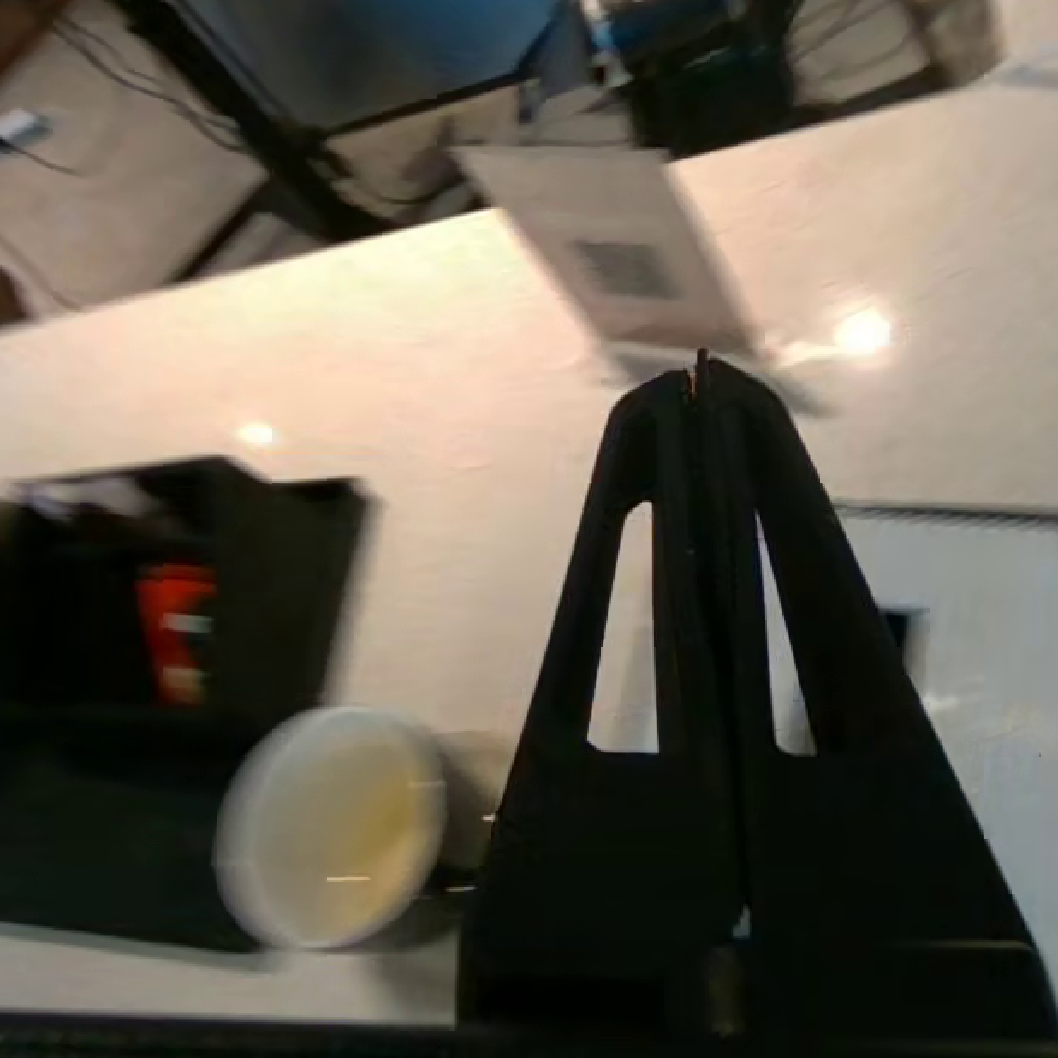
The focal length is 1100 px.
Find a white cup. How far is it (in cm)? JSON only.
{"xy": [338, 795], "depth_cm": 45.0}
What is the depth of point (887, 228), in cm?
54.5
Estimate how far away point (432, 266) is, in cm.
66.8
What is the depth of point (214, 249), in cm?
198.1
